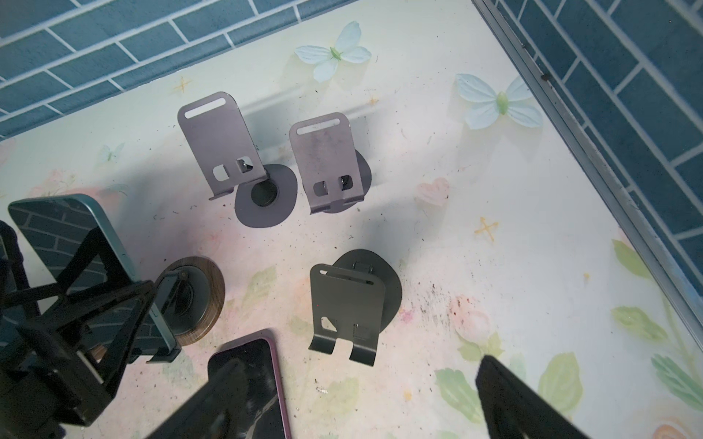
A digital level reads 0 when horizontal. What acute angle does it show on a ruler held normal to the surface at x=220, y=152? roughly 49 deg
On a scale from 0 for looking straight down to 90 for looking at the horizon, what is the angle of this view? roughly 22 deg
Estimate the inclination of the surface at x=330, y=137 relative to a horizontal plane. roughly 43 deg
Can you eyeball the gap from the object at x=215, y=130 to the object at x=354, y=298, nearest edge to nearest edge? roughly 8.7 cm
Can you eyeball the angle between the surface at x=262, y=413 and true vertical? roughly 88 deg
